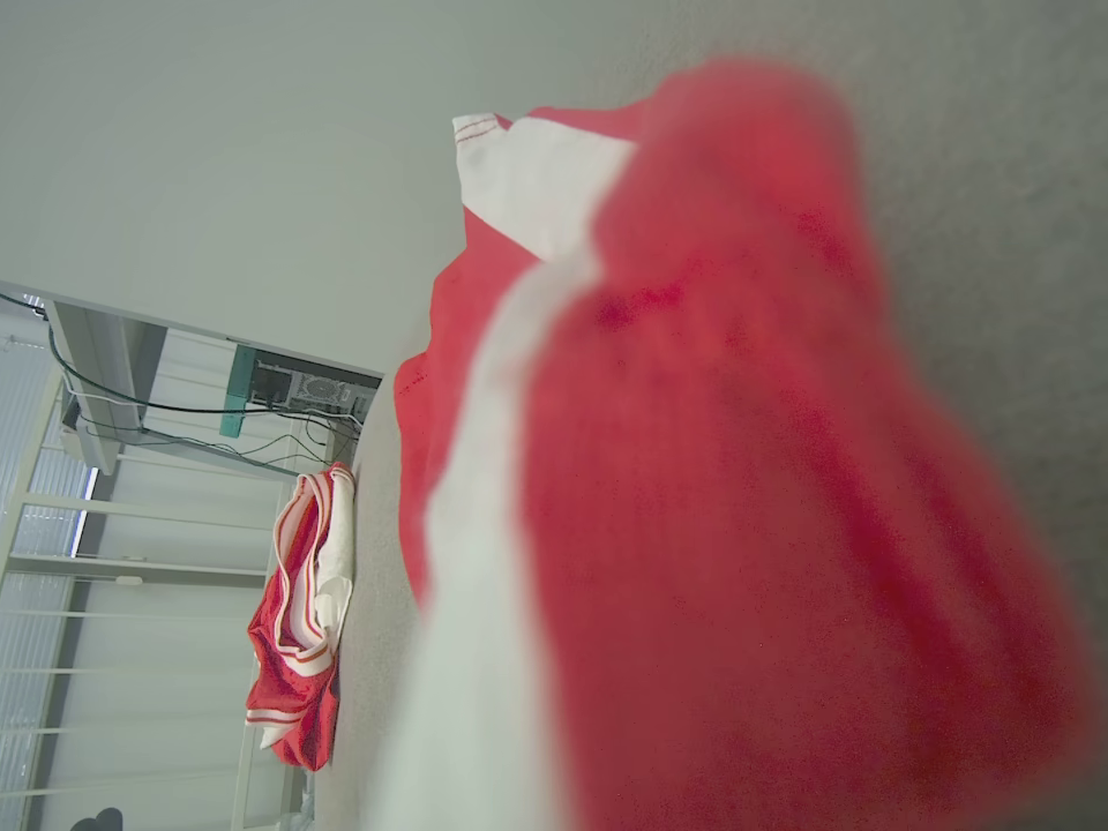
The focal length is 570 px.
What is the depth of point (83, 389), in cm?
99.8
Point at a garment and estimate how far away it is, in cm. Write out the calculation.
Position in the image: (294, 630)
Endpoints: (282, 759), (315, 474)
Size in pixels = √((315 − 282)² + (759 − 474)²) = 287 px
Real size ≈ 20.9 cm
Depth = focal length × real size ÷ size in pixels = 570 × 20.9 ÷ 287 = 41.5 cm
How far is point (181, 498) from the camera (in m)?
1.73
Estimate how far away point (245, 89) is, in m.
0.54
